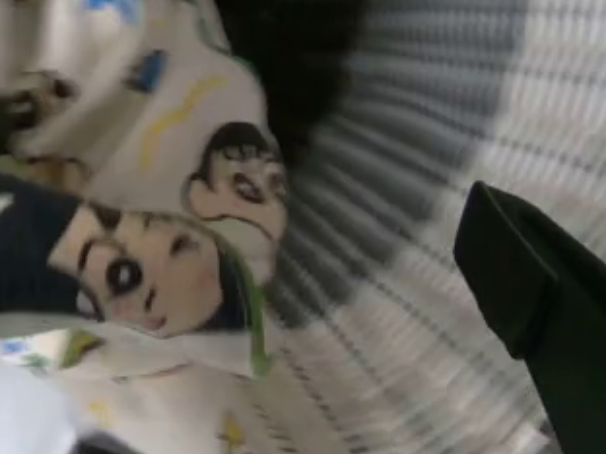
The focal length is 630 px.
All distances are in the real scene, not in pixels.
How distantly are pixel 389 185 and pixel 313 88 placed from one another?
13.2cm

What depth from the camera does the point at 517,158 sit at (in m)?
0.391

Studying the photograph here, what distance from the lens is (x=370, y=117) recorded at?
1.608 ft

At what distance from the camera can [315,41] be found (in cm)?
53.9

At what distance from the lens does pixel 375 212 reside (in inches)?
17.59

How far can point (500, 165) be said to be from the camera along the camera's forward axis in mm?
398

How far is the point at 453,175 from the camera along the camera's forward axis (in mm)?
418

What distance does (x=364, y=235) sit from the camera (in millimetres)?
441

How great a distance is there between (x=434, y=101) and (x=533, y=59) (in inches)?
2.83

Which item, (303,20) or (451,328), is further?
(303,20)

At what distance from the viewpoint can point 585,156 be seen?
359mm

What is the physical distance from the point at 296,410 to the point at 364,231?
0.477ft

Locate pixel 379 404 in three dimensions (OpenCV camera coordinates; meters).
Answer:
(0.038, 0.094, 0.350)

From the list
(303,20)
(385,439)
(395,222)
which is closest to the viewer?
(385,439)

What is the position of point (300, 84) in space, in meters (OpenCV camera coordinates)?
(-0.005, -0.121, 0.544)

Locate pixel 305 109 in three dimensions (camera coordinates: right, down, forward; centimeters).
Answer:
(0.0, -9.8, 53.7)

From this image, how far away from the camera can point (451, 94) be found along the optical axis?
440 mm

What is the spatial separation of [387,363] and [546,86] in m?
0.180

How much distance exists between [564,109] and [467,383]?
0.518 ft

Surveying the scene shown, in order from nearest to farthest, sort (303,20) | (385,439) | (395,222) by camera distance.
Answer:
(385,439) < (395,222) < (303,20)

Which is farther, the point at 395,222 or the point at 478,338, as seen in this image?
the point at 395,222

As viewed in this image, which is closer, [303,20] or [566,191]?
[566,191]

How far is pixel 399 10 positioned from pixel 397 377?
26.8 centimetres
